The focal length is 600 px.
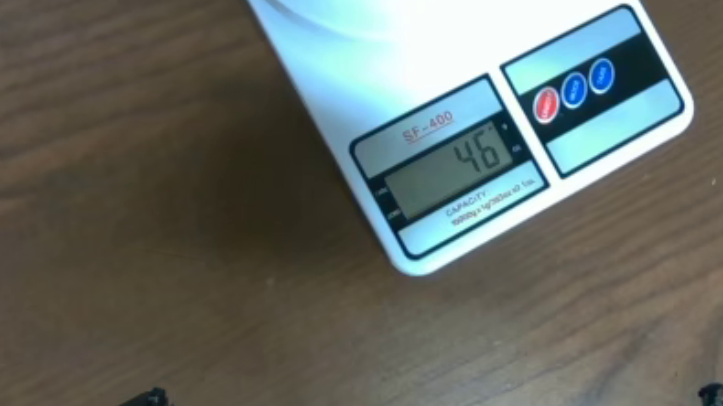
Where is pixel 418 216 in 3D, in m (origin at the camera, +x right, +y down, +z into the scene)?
(0.024, 0.006, 0.243)

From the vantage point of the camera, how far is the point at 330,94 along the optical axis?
251 millimetres

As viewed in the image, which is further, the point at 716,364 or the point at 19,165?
the point at 19,165

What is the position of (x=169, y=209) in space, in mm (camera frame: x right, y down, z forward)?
(-81, 3, 268)

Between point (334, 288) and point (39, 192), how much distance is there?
132 millimetres

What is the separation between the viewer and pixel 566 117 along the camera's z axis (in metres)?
0.247

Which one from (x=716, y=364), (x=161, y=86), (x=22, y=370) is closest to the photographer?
(x=716, y=364)

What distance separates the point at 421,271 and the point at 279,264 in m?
0.062

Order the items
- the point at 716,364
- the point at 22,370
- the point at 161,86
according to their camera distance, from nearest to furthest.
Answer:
the point at 716,364 < the point at 22,370 < the point at 161,86

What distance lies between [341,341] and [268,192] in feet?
0.235

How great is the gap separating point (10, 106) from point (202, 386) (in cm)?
15.0

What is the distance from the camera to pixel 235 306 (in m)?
0.257

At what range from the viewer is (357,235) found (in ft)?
0.854

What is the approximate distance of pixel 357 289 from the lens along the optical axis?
0.836 ft

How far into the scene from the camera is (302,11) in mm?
245

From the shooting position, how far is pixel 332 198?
26.5 cm

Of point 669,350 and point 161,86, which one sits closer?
point 669,350

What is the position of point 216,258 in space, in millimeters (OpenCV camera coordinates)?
(-60, 24, 262)

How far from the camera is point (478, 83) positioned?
0.249 m

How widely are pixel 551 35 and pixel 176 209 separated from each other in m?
0.178

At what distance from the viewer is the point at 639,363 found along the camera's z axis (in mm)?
239

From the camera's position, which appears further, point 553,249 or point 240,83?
point 240,83

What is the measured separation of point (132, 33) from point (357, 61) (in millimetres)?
109
